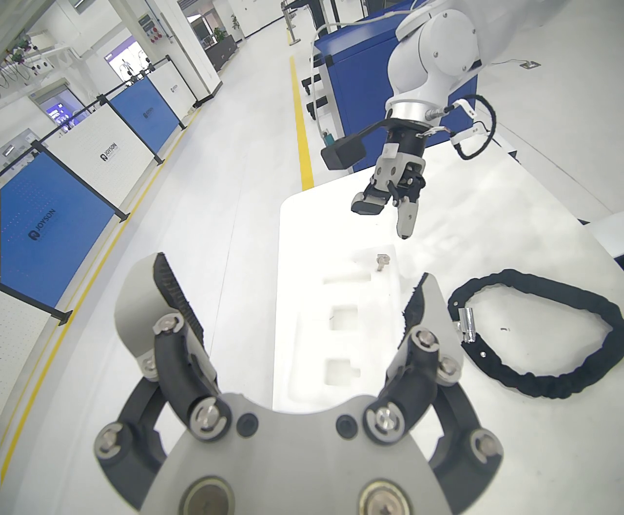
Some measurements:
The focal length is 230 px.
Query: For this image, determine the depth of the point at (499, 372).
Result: About 0.30 metres.
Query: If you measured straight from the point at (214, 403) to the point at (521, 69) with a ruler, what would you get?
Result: About 3.00 metres.
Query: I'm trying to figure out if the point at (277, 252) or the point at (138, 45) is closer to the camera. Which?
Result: The point at (277, 252).
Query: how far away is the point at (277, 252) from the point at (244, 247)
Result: About 0.30 metres.
